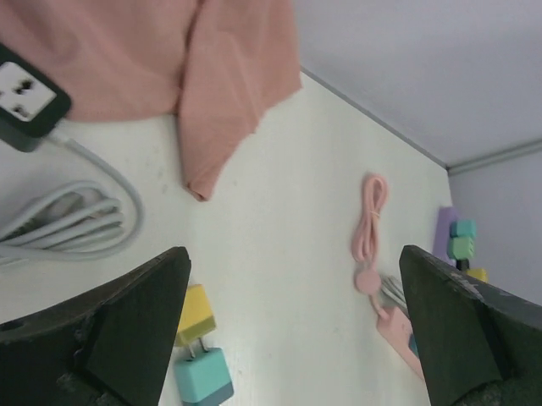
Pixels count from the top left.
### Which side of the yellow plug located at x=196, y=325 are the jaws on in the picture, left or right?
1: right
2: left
1

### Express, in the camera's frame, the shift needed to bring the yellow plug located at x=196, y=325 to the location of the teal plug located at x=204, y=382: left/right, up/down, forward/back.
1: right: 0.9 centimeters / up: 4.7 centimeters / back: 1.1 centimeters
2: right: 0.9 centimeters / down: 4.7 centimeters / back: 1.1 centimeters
2

